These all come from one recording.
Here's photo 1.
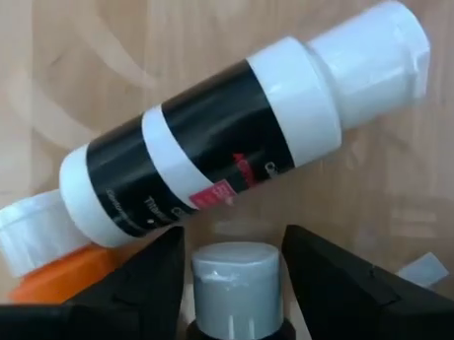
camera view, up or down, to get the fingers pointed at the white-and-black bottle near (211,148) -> up
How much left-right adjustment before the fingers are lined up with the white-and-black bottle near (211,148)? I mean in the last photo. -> 0.8 centimetres to the left
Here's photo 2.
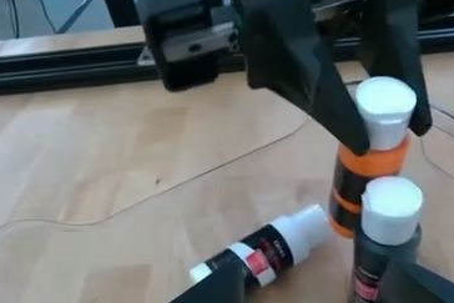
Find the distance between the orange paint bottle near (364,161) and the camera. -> 18.7 centimetres
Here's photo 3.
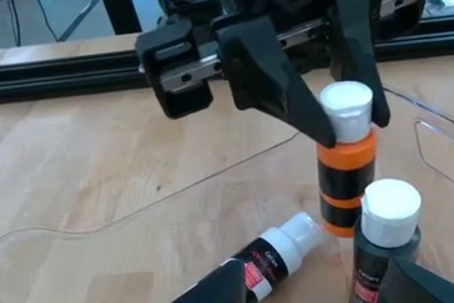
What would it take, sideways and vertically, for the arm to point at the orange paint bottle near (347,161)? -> 2.3 centimetres to the right and 0.8 centimetres up
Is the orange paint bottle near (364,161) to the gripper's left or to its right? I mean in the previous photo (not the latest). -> right
